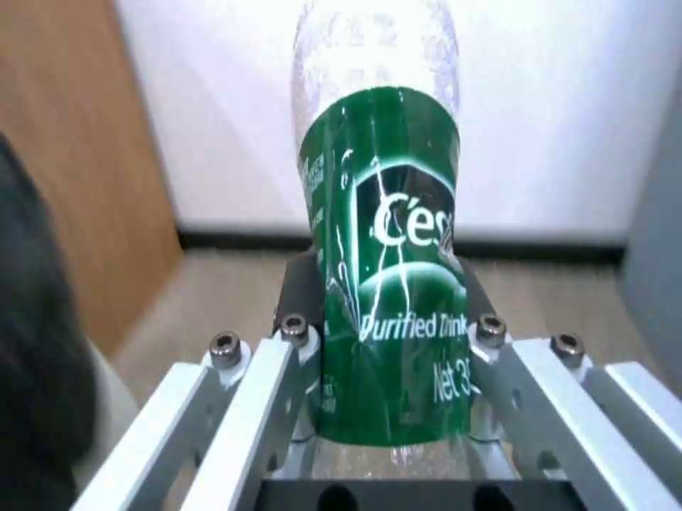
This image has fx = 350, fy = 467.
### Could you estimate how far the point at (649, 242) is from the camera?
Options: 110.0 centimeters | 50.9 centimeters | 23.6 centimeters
50.9 centimeters

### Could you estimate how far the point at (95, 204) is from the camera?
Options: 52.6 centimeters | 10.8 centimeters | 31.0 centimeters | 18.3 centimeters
52.6 centimeters

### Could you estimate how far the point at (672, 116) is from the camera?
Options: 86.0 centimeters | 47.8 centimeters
47.8 centimeters

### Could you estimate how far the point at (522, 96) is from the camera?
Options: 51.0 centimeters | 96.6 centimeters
51.0 centimeters

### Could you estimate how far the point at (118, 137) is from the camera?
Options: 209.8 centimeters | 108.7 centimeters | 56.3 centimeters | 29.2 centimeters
56.3 centimeters

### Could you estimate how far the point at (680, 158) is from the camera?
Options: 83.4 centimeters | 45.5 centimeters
45.5 centimeters

